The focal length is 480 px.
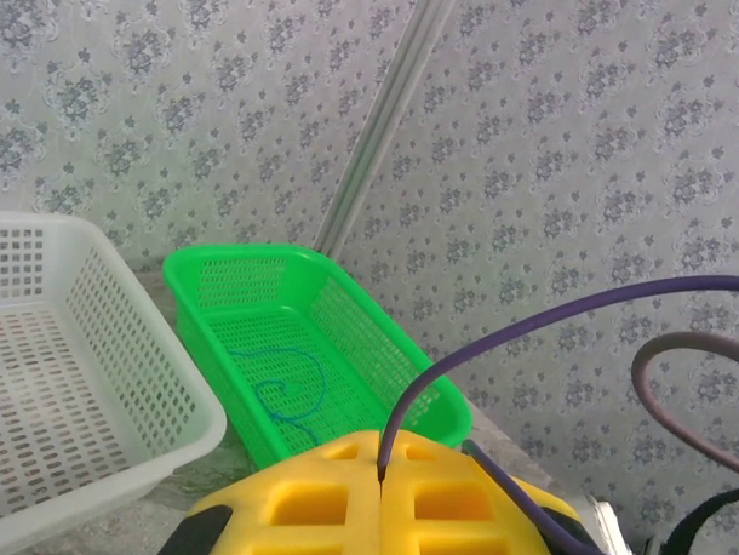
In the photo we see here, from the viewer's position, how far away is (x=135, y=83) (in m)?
0.54

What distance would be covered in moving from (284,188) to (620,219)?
1.728 ft

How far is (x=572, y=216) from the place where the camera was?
2.279 feet

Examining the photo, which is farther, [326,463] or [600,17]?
[600,17]

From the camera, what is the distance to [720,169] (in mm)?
579

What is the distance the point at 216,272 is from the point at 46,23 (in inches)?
12.35

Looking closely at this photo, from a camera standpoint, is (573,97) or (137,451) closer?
(137,451)

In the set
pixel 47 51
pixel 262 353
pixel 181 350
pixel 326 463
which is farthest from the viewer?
pixel 262 353

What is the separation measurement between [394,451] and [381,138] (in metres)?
0.83

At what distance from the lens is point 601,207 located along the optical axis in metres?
0.67

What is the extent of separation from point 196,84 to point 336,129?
0.28 metres

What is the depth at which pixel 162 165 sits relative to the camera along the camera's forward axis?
631 millimetres

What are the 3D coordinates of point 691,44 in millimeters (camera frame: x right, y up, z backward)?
(400, 290, -582)

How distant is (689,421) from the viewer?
62.7cm

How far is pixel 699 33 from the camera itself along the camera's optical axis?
575mm

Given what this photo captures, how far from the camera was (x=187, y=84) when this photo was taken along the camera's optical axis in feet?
1.92

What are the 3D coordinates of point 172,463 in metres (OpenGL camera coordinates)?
(-0.145, -0.137, -0.348)

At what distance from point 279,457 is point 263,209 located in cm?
50.2

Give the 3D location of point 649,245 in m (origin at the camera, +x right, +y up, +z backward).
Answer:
(0.380, 0.043, -0.636)

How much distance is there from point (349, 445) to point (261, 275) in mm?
624

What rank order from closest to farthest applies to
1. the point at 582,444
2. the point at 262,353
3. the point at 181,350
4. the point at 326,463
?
the point at 326,463 → the point at 181,350 → the point at 262,353 → the point at 582,444

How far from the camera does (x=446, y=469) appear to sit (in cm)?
7.4

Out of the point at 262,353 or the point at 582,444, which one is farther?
the point at 582,444
